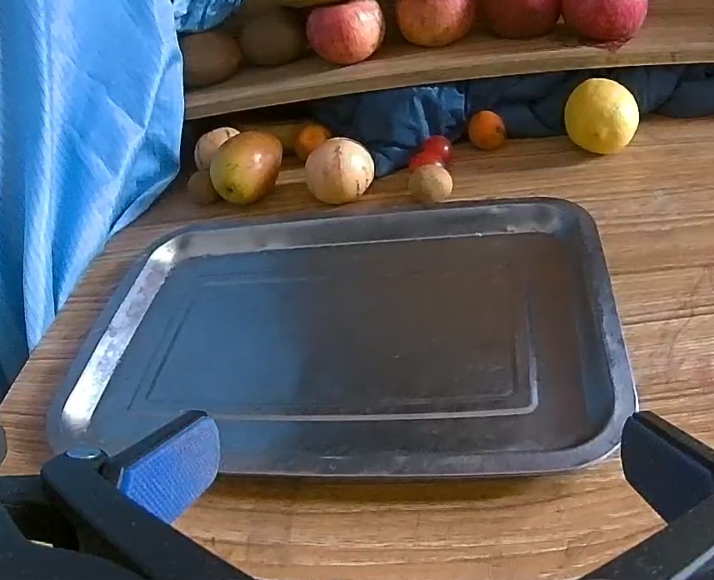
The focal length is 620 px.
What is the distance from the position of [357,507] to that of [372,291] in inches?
5.54

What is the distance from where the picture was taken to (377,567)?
0.22 metres

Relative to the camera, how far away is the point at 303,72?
49.9 cm

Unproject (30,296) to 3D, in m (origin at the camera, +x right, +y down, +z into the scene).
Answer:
(-0.227, 0.006, 0.393)

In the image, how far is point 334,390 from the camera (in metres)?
0.30

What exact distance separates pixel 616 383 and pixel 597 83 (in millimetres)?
250

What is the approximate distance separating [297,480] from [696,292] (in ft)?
0.72

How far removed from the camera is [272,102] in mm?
487

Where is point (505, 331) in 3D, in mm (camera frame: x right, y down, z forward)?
(73, 21, 303)

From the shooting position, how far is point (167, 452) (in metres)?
0.10

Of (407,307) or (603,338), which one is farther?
(407,307)

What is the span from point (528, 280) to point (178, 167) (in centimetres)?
32.2

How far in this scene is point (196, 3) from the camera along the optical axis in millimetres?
495

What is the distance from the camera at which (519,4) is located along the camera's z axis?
43.8 centimetres

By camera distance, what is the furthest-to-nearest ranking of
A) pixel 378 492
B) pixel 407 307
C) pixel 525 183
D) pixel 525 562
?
pixel 525 183
pixel 407 307
pixel 378 492
pixel 525 562

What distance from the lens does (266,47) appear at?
50.9 cm

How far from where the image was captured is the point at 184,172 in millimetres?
542

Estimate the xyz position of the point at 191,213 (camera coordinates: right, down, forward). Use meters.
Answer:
(-0.132, -0.059, 0.483)

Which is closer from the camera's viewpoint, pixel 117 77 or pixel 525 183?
pixel 525 183

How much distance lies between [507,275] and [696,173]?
17.0 cm

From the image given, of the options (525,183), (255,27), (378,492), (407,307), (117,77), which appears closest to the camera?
(378,492)

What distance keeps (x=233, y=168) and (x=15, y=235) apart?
17.1 centimetres

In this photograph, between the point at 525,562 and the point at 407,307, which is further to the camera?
the point at 407,307
